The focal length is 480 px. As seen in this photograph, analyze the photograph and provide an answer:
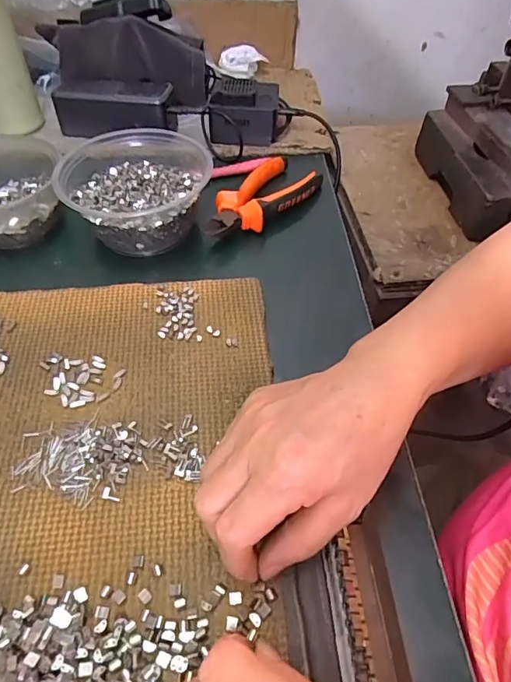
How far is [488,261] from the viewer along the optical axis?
1.050ft

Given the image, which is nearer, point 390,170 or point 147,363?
point 147,363

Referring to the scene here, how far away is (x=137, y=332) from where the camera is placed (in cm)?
37.4

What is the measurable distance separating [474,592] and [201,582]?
0.169 m

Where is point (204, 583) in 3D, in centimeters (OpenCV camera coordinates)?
(-2.8, 13.0, 26.5)

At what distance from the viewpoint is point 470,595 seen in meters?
0.300

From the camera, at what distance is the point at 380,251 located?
0.478m

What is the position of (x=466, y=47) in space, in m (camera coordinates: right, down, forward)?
(0.305, -0.425, 0.683)

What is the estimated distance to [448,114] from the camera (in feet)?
1.732

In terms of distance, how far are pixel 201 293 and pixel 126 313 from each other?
6.2 centimetres

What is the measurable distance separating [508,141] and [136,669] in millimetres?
535

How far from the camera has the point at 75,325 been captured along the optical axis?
14.79 inches

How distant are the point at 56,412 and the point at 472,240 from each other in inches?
16.29

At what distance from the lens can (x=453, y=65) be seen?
0.704 meters

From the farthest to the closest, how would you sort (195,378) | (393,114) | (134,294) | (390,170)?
(393,114) > (390,170) > (134,294) > (195,378)

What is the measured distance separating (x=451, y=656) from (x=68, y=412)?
26.3cm

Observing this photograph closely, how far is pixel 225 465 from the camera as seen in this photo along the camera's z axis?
0.249m

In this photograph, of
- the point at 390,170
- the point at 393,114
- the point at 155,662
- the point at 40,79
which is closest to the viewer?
the point at 155,662

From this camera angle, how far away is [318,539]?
0.820 feet

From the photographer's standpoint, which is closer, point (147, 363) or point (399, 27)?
point (147, 363)

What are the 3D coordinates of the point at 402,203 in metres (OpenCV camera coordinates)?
(0.162, -0.152, 0.525)

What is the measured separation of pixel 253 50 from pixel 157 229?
38.5cm

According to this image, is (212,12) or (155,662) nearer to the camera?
(155,662)
